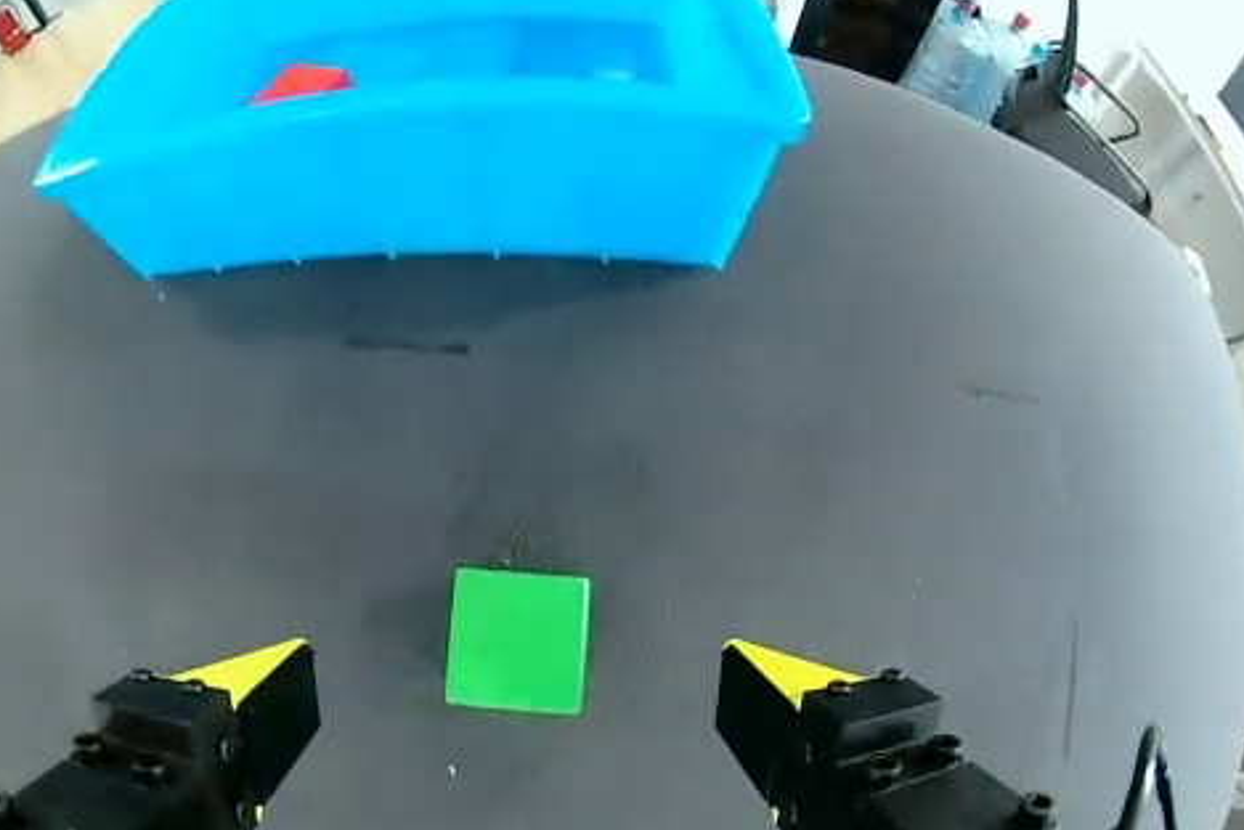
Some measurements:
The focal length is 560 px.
(1) For my depth test, please say which of the red cube at (301, 86) and the green cube at (521, 637) is the farther object. Answer in a sentence.
Solution: Of the red cube at (301, 86) and the green cube at (521, 637), the one farther from the camera is the red cube.
(2) Tell me how far it is between the green cube at (521, 637) and the desk at (916, 475). Answer in a sentence.
Solution: The straight-line distance between the green cube at (521, 637) and the desk at (916, 475) is 12.9 centimeters.
(3) 1 centimeter wide hole, the green cube at (521, 637) pass or not
Reply YES or NO.
Solution: NO.
(4) How far does the camera sit from the desk at (916, 475)? Answer in a sentence.
Solution: From the viewpoint of this photo, the desk at (916, 475) is 14.6 centimeters away.
